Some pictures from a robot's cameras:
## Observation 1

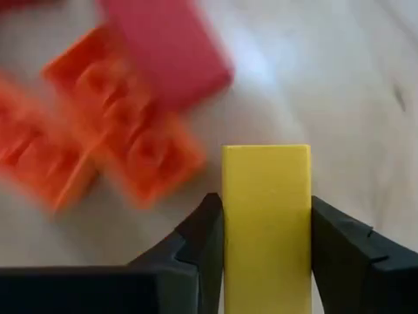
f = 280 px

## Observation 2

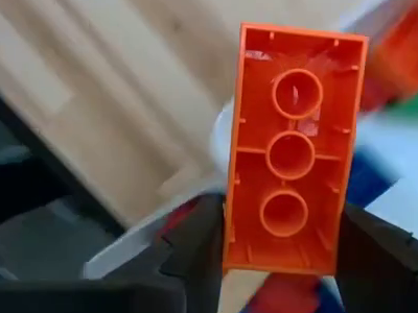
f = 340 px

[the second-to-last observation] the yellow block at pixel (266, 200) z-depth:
0.089 metres.
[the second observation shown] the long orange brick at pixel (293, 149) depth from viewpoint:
0.091 metres.
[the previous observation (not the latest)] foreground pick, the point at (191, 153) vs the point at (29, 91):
The point at (191, 153).
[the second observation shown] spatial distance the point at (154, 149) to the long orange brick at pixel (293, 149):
0.204 metres.
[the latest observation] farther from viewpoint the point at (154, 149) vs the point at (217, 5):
The point at (154, 149).
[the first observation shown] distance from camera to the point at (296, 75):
0.129 metres.
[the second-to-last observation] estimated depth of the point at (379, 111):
0.127 metres.
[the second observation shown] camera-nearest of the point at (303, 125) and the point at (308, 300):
The point at (303, 125).
